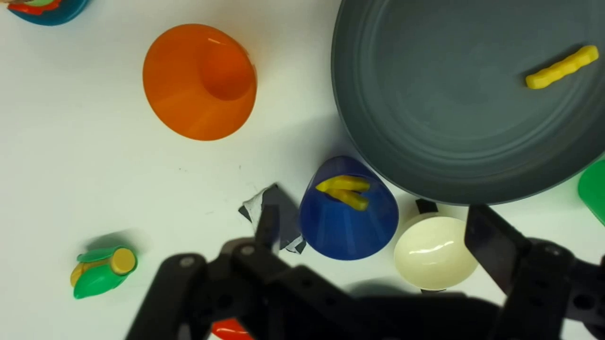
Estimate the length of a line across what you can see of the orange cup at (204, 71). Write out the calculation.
True span ≈ 8.2 cm
Opposite edges: (171, 129), (227, 34)
Span in pixels = √((227 - 171)² + (129 - 34)²) = 110 px
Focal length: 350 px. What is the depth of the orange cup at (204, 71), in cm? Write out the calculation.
Distance = focal length × true span / span in pixels = 350 × 8.2 / 110 = 26.1 cm
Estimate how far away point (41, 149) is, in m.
0.347
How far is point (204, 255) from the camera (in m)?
0.383
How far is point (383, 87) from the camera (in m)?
0.304
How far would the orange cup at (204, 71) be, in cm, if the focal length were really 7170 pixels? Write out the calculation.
Distance = focal length × true span / span in pixels = 7170 × 8.2 / 110 = 534.5 cm
